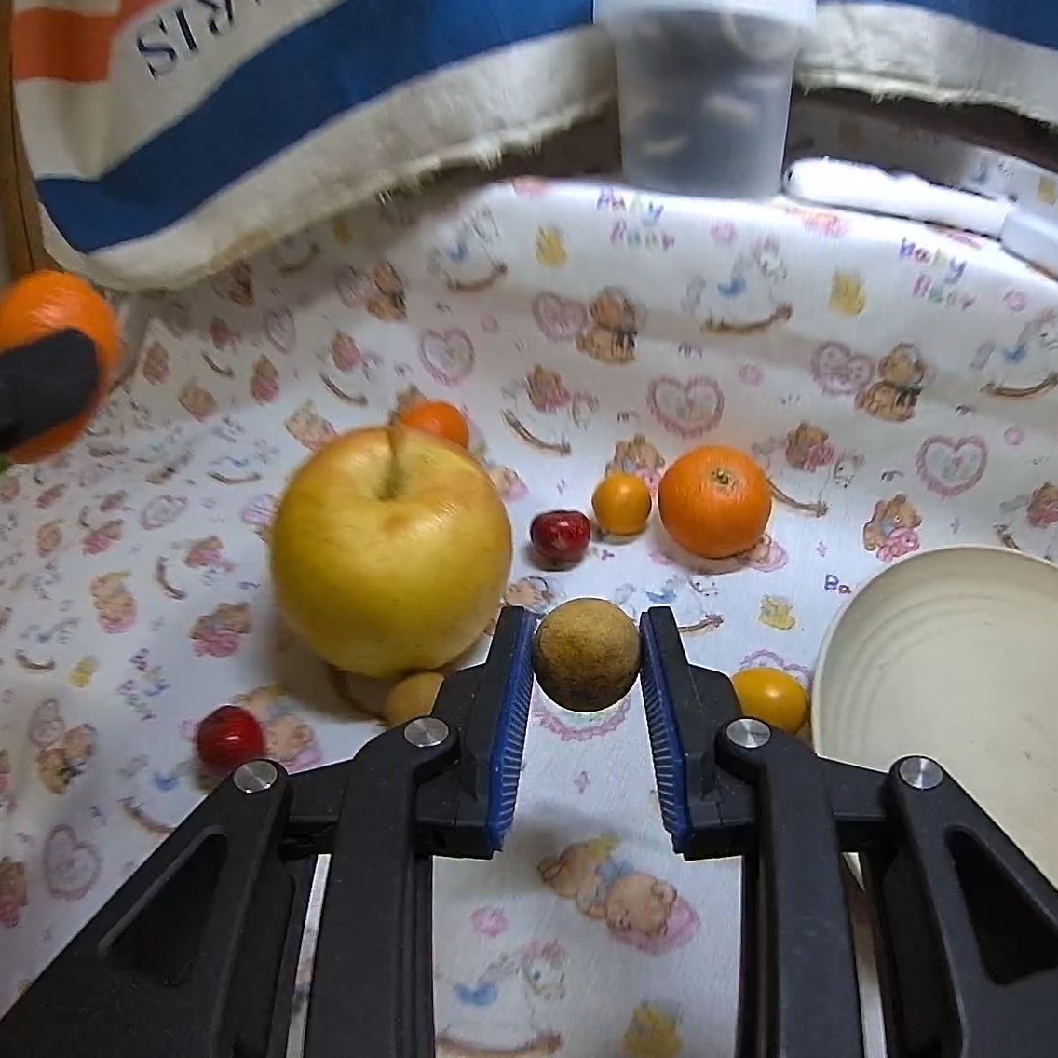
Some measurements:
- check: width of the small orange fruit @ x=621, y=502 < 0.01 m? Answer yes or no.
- no
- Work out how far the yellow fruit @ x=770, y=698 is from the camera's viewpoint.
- around 165 mm
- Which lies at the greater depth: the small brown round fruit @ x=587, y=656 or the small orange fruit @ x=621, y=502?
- the small orange fruit
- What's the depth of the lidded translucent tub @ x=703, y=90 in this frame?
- around 198 mm
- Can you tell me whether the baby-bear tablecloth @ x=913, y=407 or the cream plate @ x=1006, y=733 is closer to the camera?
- the cream plate
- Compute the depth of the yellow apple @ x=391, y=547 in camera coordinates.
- around 160 mm
